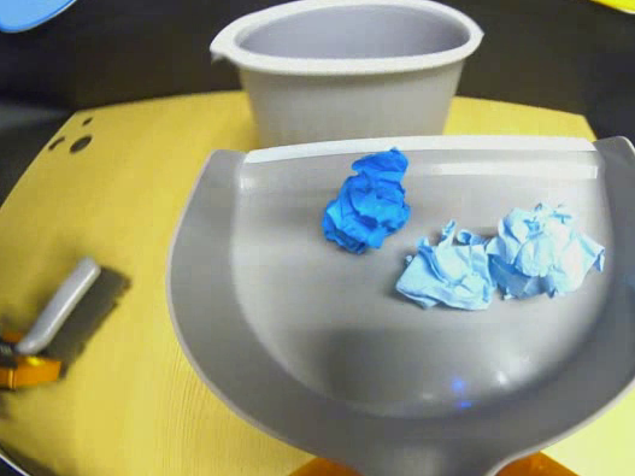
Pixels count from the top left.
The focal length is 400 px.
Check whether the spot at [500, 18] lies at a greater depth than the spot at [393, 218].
yes

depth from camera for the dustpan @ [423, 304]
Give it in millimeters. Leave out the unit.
160

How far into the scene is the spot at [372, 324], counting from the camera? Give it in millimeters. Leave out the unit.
163

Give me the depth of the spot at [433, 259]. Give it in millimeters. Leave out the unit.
161

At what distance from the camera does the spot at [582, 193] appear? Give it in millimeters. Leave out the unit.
153

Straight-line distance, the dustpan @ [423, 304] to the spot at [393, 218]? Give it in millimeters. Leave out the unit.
46

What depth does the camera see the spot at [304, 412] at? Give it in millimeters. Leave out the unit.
133

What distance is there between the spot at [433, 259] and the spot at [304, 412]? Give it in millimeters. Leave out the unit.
91

